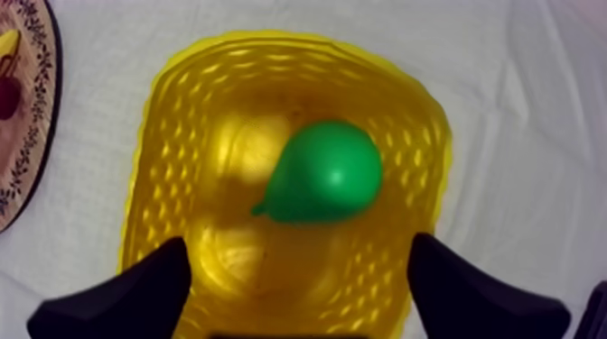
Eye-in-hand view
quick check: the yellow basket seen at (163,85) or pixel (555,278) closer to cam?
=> The yellow basket seen at (163,85).
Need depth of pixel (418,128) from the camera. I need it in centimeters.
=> 20.5 cm.
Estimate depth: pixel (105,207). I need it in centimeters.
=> 26.9 cm.
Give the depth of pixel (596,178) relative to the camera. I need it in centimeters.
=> 31.9 cm.
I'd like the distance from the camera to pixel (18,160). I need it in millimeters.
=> 249 mm.
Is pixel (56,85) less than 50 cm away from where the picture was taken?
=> Yes.
